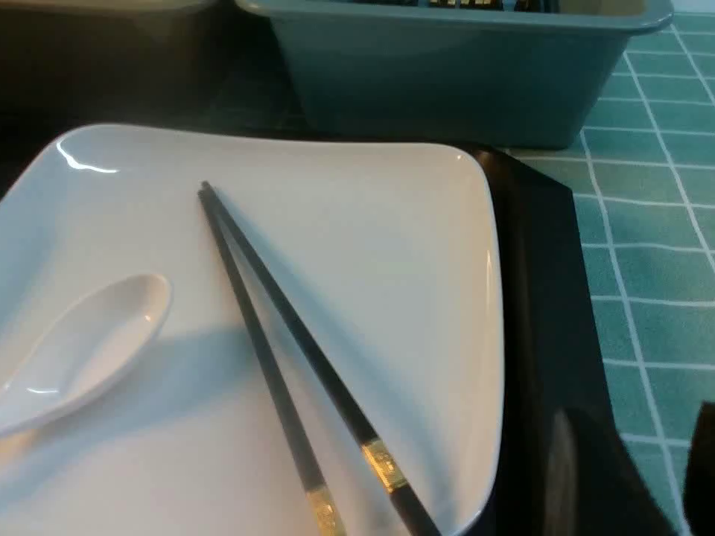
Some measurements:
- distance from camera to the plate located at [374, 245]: 0.330 metres
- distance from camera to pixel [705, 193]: 0.375 metres
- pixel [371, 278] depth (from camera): 0.313 metres
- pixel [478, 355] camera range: 0.269 metres
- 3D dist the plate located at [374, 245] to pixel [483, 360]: 0.091 metres
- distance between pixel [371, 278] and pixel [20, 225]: 0.170 metres
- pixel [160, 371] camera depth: 0.282 metres
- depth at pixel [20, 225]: 0.335 metres
